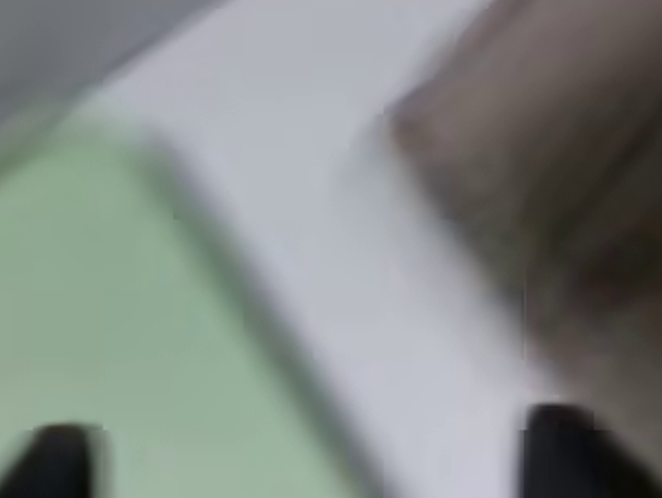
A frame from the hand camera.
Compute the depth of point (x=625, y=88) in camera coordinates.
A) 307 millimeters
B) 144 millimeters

A)

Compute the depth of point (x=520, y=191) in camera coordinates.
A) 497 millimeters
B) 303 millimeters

B)

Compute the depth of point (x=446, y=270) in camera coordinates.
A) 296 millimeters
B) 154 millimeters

A)

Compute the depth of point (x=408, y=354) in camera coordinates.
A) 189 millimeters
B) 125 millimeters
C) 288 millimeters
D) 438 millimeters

C)

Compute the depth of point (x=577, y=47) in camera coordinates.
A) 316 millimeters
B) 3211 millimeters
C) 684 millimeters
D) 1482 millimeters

A)

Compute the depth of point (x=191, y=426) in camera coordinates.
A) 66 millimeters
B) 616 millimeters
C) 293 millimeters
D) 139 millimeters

C)

